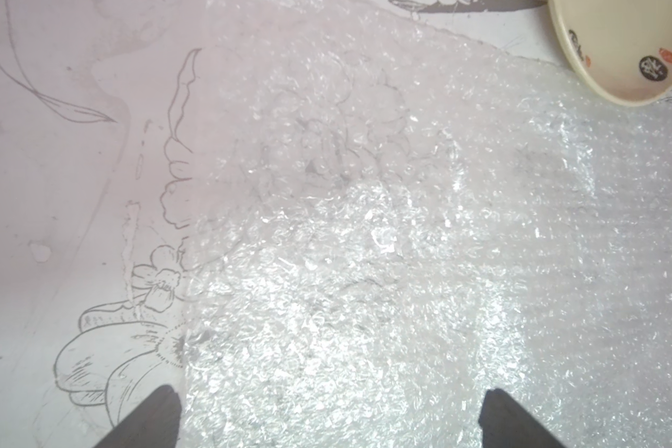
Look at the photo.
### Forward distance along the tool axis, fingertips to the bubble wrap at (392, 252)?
8.2 centimeters forward.

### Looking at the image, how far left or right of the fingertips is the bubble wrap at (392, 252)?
I'd say 2.6 centimeters to the right.

